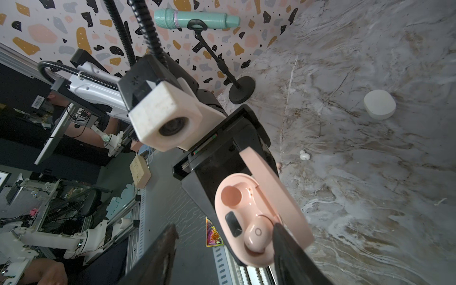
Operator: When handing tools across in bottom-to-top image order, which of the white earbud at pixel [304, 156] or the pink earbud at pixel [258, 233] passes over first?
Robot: the pink earbud
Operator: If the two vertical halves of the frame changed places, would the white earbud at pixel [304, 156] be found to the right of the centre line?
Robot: no
